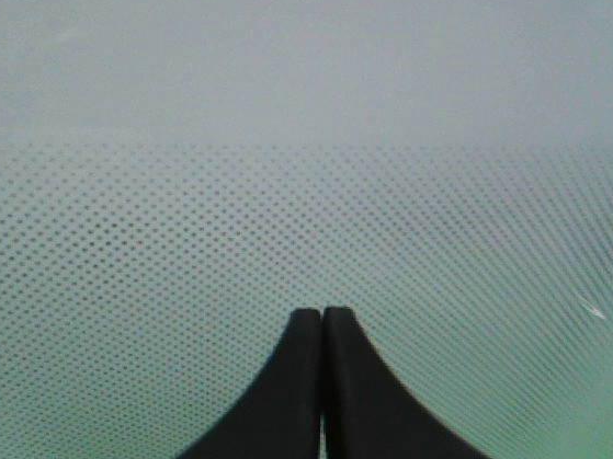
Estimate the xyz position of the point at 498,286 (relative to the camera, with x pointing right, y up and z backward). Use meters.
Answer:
(0.136, -0.040, -0.383)

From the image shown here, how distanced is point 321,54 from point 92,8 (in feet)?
0.403

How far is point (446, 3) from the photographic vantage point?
31.4 cm

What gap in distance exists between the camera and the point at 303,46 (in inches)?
12.02

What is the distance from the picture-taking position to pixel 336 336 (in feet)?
0.336

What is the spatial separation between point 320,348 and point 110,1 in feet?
0.822

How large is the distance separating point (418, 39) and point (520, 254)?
6.56 inches

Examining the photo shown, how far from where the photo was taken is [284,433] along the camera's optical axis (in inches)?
2.88

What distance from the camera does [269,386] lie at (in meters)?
0.086

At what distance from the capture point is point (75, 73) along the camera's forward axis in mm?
287

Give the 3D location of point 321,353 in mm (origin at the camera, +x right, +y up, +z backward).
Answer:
(3, -23, -100)

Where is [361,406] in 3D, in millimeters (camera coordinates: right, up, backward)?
(8, -26, -80)

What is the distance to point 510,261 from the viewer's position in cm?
37.9

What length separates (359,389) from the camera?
8.5 cm

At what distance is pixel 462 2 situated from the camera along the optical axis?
316mm
